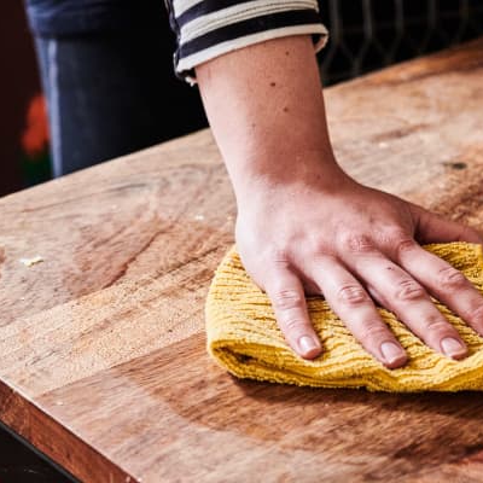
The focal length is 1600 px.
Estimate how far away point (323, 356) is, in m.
0.894
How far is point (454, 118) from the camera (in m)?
1.240
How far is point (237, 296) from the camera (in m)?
0.945
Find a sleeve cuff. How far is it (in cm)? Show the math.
Position in the image: (243, 42)
Edge pixels: (175, 64), (324, 25)
Apparent size = sqrt((324 - 175)^2 + (64 - 25)^2) = 154 px
Actual size: about 9.8 cm
Distance = focal length * actual size / apparent size = 1600 * 9.8 / 154 = 101.8 cm
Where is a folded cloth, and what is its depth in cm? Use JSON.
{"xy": [343, 351], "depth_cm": 89.3}
